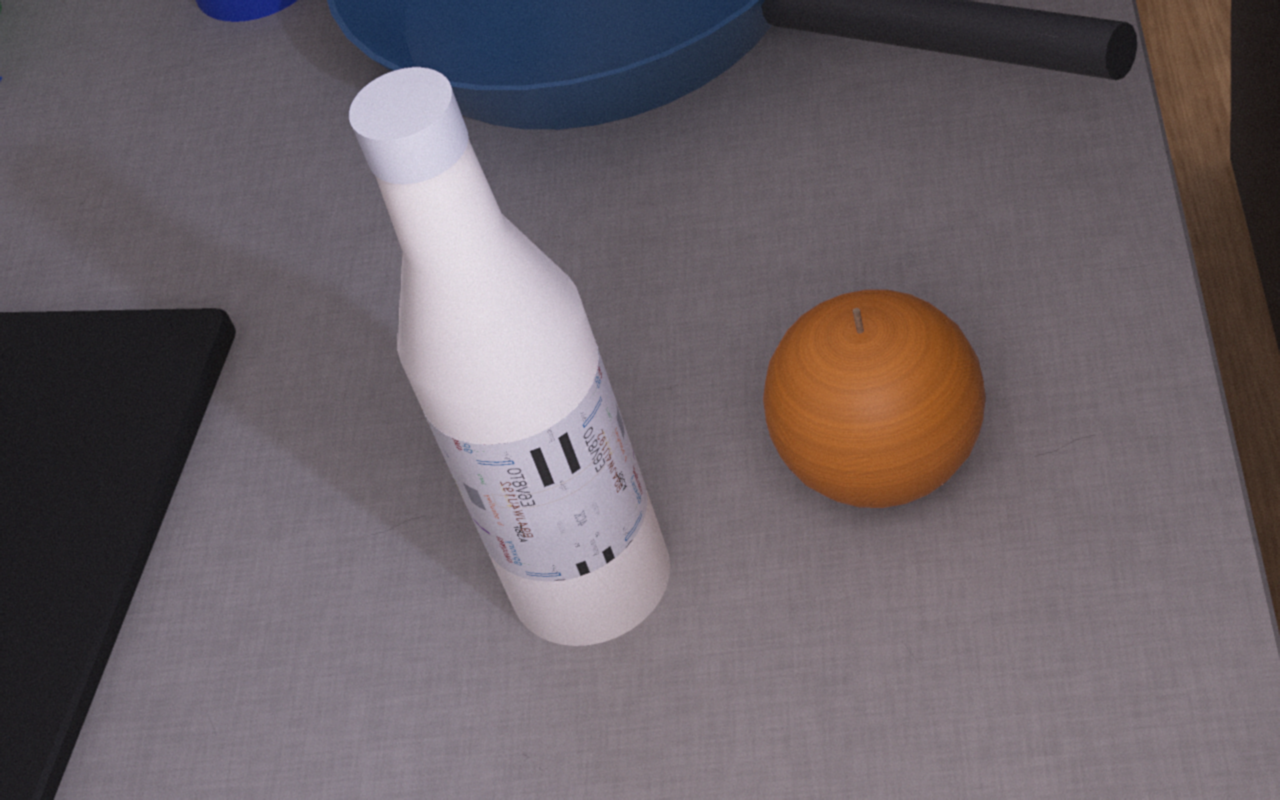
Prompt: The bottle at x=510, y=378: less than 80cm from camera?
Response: Yep

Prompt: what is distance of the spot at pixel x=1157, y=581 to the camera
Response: 68.6cm

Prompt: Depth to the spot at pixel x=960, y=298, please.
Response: 78.8cm

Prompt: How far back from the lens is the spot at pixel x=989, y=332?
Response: 77.4cm

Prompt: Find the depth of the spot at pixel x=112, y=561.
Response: 77.8cm

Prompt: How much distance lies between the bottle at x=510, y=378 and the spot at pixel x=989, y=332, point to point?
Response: 23.5cm

